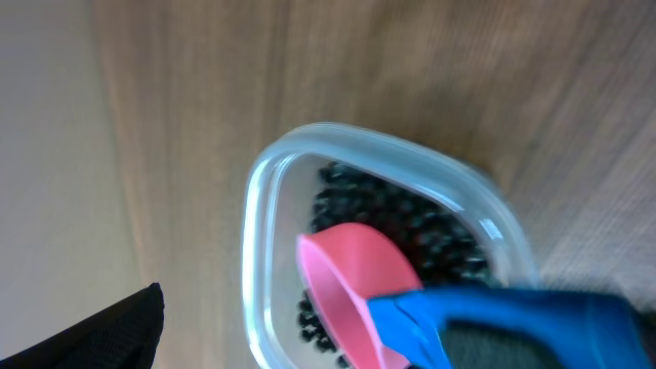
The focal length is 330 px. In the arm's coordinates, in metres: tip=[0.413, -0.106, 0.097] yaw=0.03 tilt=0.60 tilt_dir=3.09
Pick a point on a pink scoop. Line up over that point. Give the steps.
Pink scoop: at (356, 270)
Going straight down, the gripper lands at: (414, 213)
Offset right in the image ≈ -0.011 m
Offset up in the image ≈ -0.015 m
Image right, in the arm's axes = (cos(yaw), sin(yaw)) = (cos(0.03), sin(0.03)) = (1.000, 0.030)
Image up, in the arm's axes = (-sin(yaw), cos(yaw)) = (-0.030, 1.000)
Move = offset right · image right + offset up · image up = -0.011 · (1.000, 0.030) + (-0.015) · (-0.030, 1.000) = (-0.011, -0.015) m
Goal = tip + move = (0.413, -0.106) + (-0.011, -0.015) = (0.402, -0.121) m
Distance to move = √((-0.011)² + (-0.015)²) = 0.019 m
Lined up before moving (within 0.02 m)? 0.019 < 0.02, so yes
